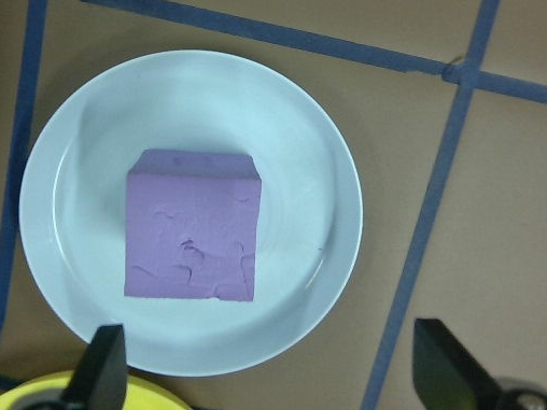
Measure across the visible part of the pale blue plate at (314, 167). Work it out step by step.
True size ≈ 19.0 cm
Edges: (41, 132), (342, 293)
Size in pixels = sqrt((342 - 41)^2 + (293 - 132)^2) = 341 px
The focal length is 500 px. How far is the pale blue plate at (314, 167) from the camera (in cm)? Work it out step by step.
Distance = focal length * true size / size in pixels = 500 * 19.0 / 341 = 27.9 cm
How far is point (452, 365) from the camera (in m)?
0.12
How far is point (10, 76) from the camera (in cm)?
27.0
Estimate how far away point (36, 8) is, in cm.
26.3
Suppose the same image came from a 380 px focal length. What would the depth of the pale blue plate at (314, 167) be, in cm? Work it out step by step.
Distance = focal length * true size / size in pixels = 380 * 19.0 / 341 = 21.2 cm
